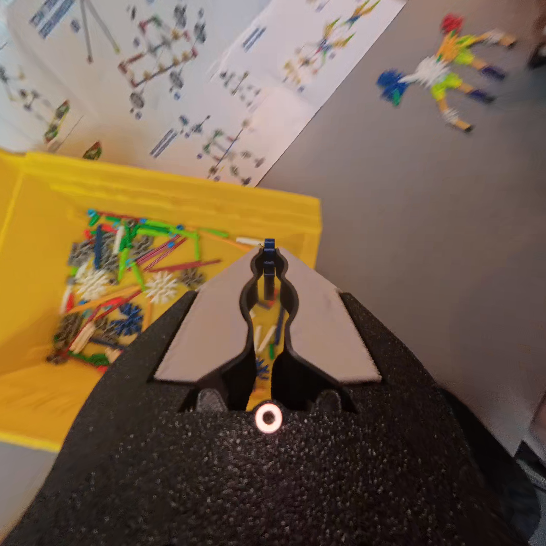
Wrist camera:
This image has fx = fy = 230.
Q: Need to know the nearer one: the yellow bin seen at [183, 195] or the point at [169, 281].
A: yellow bin seen at [183, 195]
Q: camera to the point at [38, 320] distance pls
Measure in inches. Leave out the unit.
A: 9.8
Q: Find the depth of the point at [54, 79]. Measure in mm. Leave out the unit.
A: 196
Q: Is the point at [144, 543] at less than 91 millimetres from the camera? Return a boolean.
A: True
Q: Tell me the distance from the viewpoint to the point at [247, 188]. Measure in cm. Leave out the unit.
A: 18.5
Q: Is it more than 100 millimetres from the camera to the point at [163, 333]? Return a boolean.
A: False
